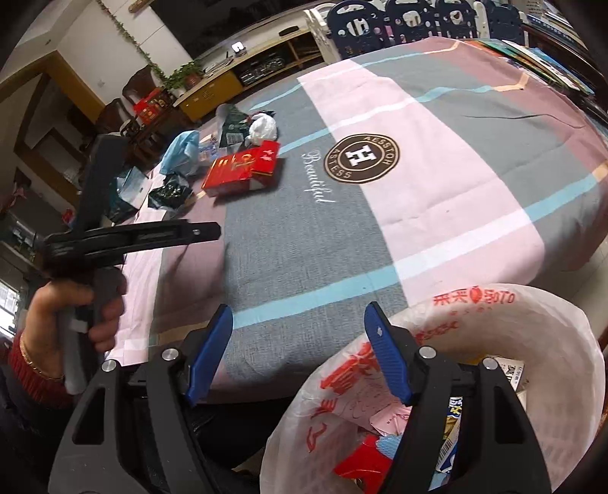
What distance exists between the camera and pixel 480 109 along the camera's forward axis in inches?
7.47

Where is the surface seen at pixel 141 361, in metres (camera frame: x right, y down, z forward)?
(-0.196, 0.140, 0.211)

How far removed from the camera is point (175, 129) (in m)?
2.236

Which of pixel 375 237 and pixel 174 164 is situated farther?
pixel 174 164

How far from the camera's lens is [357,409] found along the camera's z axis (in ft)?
0.555

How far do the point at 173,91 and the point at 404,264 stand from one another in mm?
2577

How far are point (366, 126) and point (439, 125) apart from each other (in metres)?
0.089

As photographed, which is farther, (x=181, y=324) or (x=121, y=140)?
(x=181, y=324)

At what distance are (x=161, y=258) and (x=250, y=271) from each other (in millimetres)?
170

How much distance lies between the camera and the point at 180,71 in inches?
61.01

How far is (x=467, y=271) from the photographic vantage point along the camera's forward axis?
13.4cm

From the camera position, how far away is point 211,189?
0.923 feet

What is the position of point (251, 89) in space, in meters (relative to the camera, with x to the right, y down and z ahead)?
(-0.485, -1.530, 1.869)

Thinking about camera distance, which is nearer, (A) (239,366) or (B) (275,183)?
(A) (239,366)

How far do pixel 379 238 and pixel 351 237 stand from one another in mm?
23

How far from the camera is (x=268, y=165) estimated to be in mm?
247

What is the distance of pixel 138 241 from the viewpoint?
5.54 inches

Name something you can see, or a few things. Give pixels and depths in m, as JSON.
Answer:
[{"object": "low cabinet", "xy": [247, 64], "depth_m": 1.623}, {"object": "white bin bag", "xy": [474, 342], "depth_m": 0.140}]
